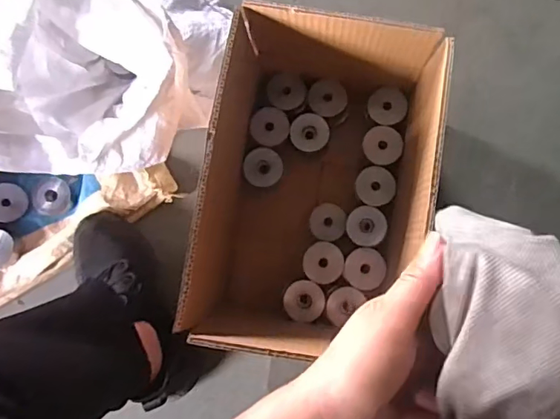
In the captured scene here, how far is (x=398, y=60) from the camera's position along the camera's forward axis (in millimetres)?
483

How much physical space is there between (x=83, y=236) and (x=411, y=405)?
19.90 inches

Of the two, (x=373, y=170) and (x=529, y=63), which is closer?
(x=373, y=170)

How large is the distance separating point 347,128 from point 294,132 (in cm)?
8.2

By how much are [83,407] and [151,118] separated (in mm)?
283

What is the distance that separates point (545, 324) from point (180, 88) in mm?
400

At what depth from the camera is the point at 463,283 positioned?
25.0 cm

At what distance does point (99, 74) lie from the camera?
2.239 feet

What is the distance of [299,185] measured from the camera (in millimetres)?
662

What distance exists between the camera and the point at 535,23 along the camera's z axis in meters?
0.688

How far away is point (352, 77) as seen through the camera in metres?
0.610

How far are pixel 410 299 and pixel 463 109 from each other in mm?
509

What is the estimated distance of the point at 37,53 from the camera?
2.108ft

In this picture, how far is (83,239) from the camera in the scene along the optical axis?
0.662 m

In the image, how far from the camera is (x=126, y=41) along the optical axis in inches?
19.09

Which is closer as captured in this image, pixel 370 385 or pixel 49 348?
pixel 370 385

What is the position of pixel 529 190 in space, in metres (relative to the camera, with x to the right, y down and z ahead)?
(0.340, -0.026, 0.672)

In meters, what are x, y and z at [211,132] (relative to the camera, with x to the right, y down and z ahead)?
(-0.060, -0.069, 0.449)

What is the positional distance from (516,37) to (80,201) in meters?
0.638

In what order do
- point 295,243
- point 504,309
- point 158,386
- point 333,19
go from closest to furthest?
point 504,309 < point 333,19 < point 158,386 < point 295,243

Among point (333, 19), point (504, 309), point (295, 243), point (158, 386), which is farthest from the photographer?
point (295, 243)

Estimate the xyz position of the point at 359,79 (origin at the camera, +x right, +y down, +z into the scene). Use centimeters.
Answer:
(9.8, -16.1, 61.4)

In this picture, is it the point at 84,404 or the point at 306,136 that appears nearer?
the point at 84,404
